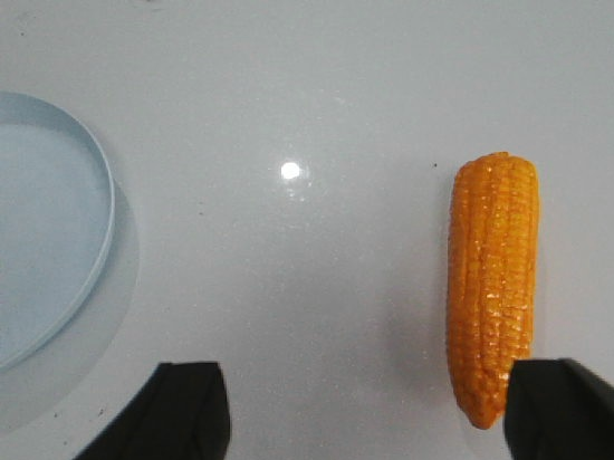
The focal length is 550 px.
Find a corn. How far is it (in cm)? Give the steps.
Location: (495, 195)
Edge pixels: (482, 428), (498, 154)
Span in the image = sqrt((498 - 482)^2 + (428 - 154)^2) = 274 px
Real span: about 13.3 cm
Depth = focal length * real span / span in the image = 550 * 13.3 / 274 = 26.7 cm
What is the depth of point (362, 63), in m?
0.357
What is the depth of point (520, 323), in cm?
24.7
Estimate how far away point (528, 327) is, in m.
0.249
